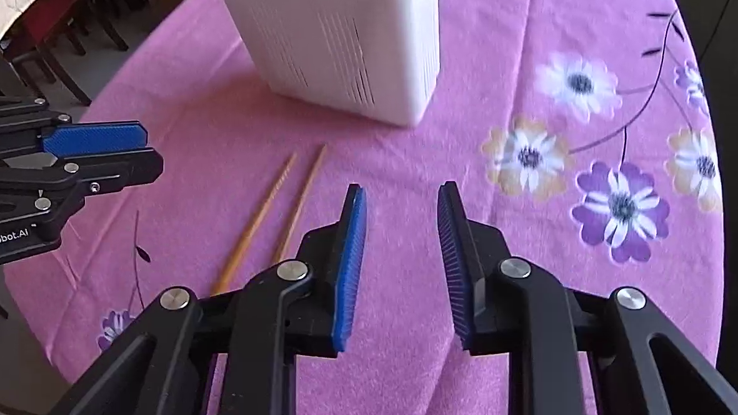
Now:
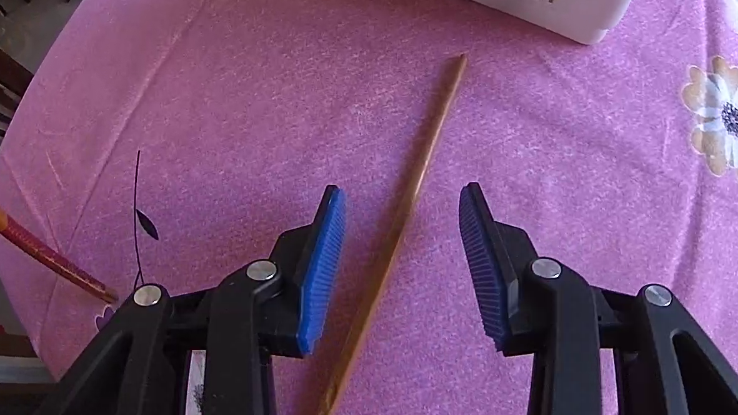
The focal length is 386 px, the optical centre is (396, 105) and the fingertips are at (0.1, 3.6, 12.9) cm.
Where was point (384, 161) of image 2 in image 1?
[281, 206]
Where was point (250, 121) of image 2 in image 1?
[208, 188]
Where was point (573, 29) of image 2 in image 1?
[395, 119]
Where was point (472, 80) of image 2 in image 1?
[333, 156]
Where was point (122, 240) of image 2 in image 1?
[126, 268]
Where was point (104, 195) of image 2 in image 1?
[112, 239]
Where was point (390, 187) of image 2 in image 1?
[281, 224]
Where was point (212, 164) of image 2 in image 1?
[186, 215]
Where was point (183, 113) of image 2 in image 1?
[167, 186]
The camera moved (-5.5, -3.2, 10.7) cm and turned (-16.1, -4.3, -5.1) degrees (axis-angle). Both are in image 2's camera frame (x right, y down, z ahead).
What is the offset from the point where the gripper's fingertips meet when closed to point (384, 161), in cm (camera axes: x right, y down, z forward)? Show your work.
Match in image 1: (281, 206)
Lens distortion: too large to triangulate
Depth by eye: about 15.0 cm
Right of the camera = (x - centre x) * depth / focal length = (384 - 396) * 15.0 / 386 = -0.5 cm
Down from the camera = (y - centre y) * depth / focal length = (161 - 105) * 15.0 / 386 = 2.2 cm
From the fingertips = (right, down, depth) - fingertips = (-0.5, 2.2, 15.0) - (0.1, 3.6, 12.9) = (-0.6, -1.4, 2.1) cm
Between the fingers? no
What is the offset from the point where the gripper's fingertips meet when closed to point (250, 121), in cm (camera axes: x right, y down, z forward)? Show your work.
Match in image 1: (208, 188)
Lens distortion: too large to triangulate
Depth by eye: about 16.5 cm
Right of the camera: about -6.6 cm
Down from the camera: about 0.7 cm
From the fingertips = (right, down, depth) - fingertips = (-6.6, 0.7, 16.5) - (0.1, 3.6, 12.9) = (-6.7, -2.9, 3.6) cm
Between the fingers? no
